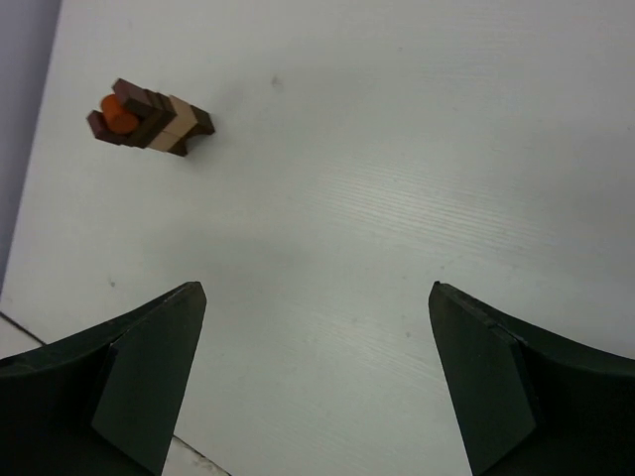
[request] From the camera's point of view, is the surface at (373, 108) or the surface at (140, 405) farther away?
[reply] Probably the surface at (373, 108).
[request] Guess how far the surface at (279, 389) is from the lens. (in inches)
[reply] Estimated at 16.1 inches.
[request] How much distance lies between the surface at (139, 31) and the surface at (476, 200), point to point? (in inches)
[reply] I get 20.5 inches.
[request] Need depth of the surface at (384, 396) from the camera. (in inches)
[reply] The camera is 14.1 inches from the surface at (384, 396).
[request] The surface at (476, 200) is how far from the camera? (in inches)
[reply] I'd say 13.1 inches.
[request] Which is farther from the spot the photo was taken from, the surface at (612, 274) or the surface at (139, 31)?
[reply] The surface at (139, 31), by depth.
